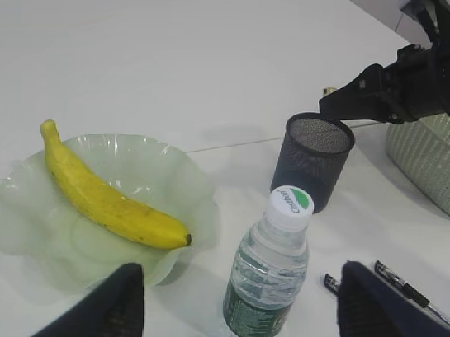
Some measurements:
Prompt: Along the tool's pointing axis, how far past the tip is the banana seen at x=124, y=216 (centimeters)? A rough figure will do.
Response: around 29 centimeters

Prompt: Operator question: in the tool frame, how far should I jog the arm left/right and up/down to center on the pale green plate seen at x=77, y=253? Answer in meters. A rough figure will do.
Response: left 0.17 meters; down 0.15 meters

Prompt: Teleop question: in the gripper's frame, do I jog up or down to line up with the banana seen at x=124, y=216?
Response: down

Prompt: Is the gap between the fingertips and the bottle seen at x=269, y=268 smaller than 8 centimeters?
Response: no

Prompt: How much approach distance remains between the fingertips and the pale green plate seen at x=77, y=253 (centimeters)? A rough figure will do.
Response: around 27 centimeters

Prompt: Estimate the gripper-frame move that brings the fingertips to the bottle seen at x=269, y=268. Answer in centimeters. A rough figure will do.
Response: right 2 centimeters; down 9 centimeters; forward 16 centimeters

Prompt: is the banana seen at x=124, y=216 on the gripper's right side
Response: no

